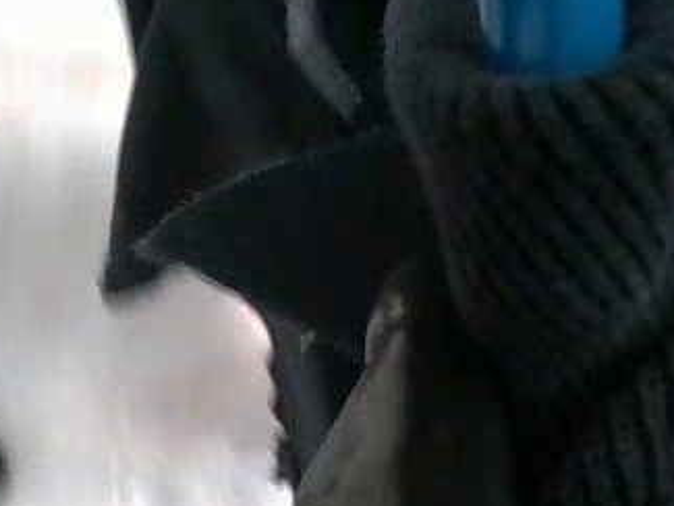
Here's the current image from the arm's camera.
> The surface at (x=11, y=15) or the surface at (x=519, y=52): which one is nearer the camera?
surface at (x=519, y=52)
> I'm wondering how far the surface at (x=11, y=15) is from the surface at (x=552, y=303). Measure in mm.
743
> The surface at (x=430, y=164) or the surface at (x=13, y=428), which one's closer?
surface at (x=430, y=164)
> If I'm looking through this camera, how far away is the surface at (x=463, y=42)? Measure in mm.
64
> Please report the distance between the lens and the surface at (x=552, y=303). Measure in mm.
58
